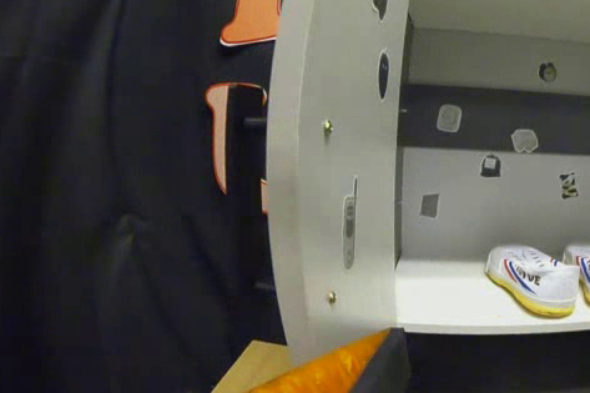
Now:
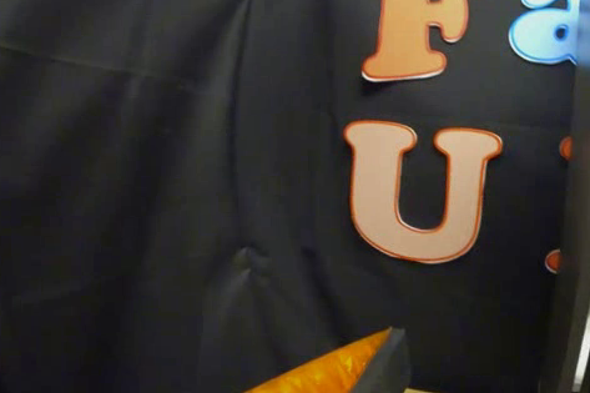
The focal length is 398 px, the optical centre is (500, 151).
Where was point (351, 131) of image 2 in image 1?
[210, 94]
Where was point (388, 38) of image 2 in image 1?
[244, 5]
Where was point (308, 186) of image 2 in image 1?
[178, 151]
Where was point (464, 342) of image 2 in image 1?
hidden
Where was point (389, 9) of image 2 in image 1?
out of view
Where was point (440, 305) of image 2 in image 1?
hidden
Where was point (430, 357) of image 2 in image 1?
hidden
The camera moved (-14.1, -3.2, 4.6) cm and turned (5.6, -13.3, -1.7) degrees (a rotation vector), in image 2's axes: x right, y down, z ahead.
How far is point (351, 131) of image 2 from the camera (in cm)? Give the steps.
In image 1: (210, 94)
Lens distortion: too large to triangulate
Estimated depth ≈ 77.4 cm
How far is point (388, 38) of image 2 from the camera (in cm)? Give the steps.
In image 1: (244, 5)
Lens distortion: too large to triangulate
Estimated depth ≈ 78.7 cm
